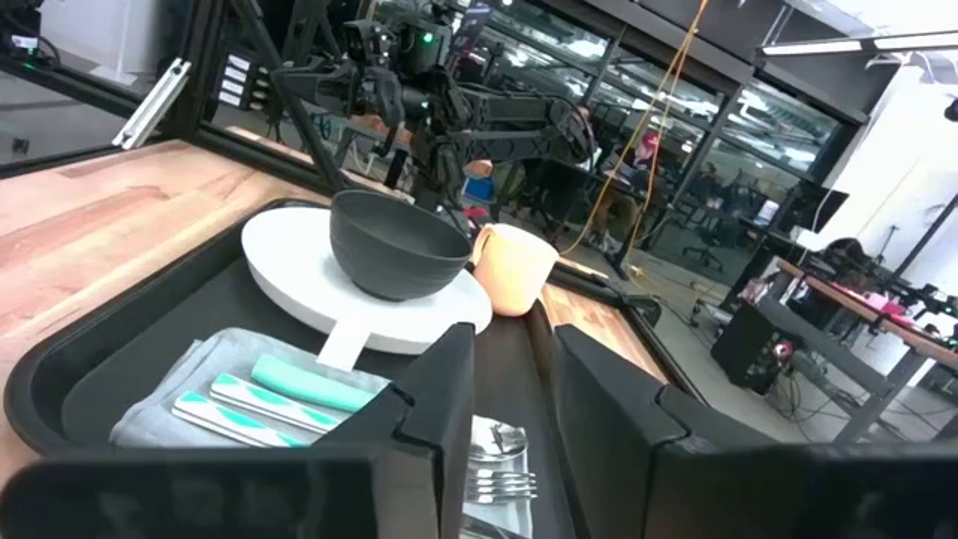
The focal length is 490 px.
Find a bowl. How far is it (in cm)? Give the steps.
Pixel: (374, 240)
Edges: (332, 226), (455, 275)
Span in pixels = sqrt((455 - 332)^2 + (275 - 226)^2) = 132 px
True span ≈ 12.3 cm
Distance from the camera = focal length * true span / span in pixels = 490 * 12.3 / 132 = 45.7 cm
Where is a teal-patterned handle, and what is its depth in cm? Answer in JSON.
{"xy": [231, 390], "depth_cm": 29.5}
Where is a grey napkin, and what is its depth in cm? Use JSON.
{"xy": [147, 427], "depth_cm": 25.0}
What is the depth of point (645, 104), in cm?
405.7
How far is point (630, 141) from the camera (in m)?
3.989
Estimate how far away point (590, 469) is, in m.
0.081
